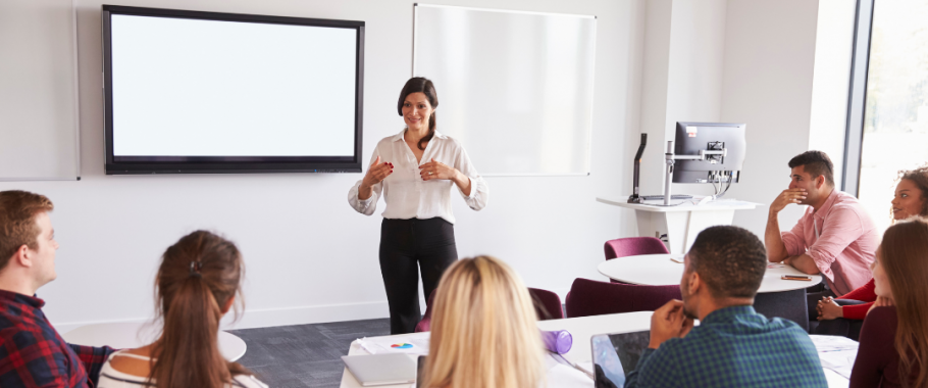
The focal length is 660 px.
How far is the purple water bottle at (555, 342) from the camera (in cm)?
200.0
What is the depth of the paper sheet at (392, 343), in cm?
204.1
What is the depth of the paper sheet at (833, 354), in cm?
209.2
